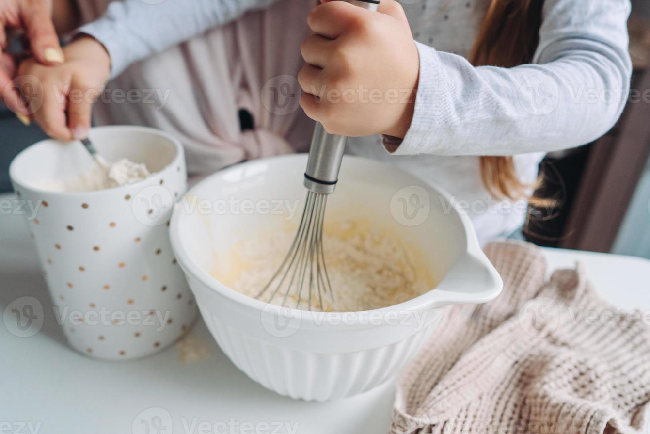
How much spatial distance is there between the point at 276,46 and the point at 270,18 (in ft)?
0.11

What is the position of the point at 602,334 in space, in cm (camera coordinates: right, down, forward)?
(25, 11, 43)

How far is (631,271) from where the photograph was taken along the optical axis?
54 centimetres

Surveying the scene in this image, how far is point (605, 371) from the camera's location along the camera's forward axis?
39 cm

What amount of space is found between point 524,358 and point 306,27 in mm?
432

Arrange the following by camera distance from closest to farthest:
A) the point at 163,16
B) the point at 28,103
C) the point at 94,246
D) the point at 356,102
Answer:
1. the point at 356,102
2. the point at 94,246
3. the point at 28,103
4. the point at 163,16

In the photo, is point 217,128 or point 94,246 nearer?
point 94,246

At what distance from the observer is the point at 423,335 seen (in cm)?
35

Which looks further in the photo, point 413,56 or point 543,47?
point 543,47

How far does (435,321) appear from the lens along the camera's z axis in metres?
0.34

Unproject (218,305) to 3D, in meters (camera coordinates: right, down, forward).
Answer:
(-0.07, 0.06, 0.32)

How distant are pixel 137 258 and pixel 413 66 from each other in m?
0.26

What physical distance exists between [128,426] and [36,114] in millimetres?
278

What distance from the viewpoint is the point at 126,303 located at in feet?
1.28

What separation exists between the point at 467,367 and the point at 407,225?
134 mm

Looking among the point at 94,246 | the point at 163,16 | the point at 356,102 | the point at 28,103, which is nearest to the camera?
the point at 356,102

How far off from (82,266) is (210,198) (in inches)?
4.5

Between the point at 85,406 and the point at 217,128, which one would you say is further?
the point at 217,128

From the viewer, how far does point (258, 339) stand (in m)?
0.32

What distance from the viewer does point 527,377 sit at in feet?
1.29

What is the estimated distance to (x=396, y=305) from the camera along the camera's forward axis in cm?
30

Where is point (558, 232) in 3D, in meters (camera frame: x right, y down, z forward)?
(0.55, 0.04, 1.13)

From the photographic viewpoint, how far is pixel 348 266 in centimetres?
48
